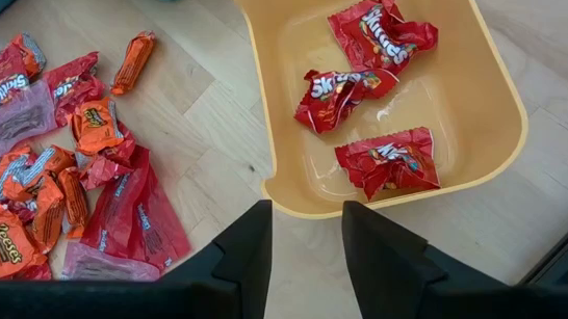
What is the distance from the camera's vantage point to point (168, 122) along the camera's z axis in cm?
32.4

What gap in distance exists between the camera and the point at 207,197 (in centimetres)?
29.4

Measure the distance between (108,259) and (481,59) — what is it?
0.329m

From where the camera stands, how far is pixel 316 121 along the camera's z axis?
26.0cm

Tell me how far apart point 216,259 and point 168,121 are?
285mm

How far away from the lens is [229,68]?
0.318 metres

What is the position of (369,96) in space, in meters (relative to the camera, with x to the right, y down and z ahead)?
(0.065, -0.048, 0.254)

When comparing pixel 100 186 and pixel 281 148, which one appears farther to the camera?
pixel 100 186

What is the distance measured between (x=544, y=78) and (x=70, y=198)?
40.7 centimetres

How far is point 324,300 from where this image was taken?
248 millimetres

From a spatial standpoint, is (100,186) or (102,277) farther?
(100,186)

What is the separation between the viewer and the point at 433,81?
0.253 metres

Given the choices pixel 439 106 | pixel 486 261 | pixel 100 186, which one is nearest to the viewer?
pixel 486 261

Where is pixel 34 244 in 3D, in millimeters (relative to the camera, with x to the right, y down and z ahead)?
(-246, 84, 323)

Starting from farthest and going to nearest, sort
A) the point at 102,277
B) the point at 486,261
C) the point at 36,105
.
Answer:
the point at 36,105 → the point at 102,277 → the point at 486,261

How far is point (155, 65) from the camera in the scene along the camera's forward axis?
0.345m

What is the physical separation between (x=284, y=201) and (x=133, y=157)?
0.587ft

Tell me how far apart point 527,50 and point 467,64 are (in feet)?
0.257

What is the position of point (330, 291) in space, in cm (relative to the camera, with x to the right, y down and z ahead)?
(3.4, 9.7, 24.8)

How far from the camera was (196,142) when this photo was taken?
0.310 meters

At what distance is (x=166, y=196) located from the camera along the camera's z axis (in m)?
0.306

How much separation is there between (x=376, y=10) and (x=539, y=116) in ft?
0.461

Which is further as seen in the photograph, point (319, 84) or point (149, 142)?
point (149, 142)
